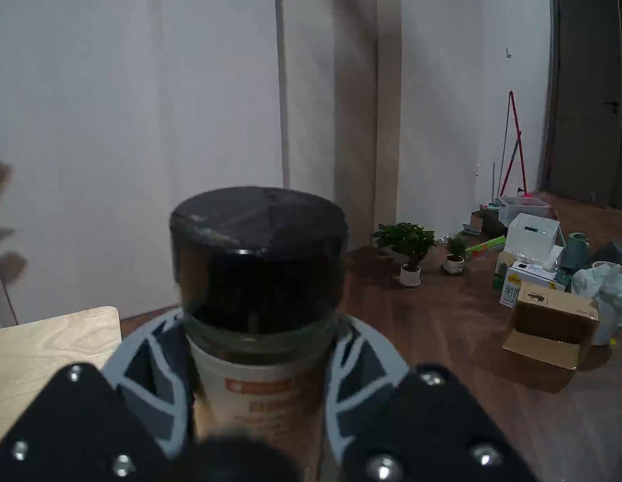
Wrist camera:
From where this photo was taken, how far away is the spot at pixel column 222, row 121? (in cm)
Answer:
Roughly 134.1 cm from the viewpoint.
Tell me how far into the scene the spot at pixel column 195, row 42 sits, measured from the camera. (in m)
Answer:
1.174 m from the camera.
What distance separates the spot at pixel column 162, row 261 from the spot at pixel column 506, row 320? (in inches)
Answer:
I'd say 64.5 in.
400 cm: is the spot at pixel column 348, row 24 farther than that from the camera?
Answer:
No.
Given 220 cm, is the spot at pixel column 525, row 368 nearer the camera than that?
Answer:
Yes.
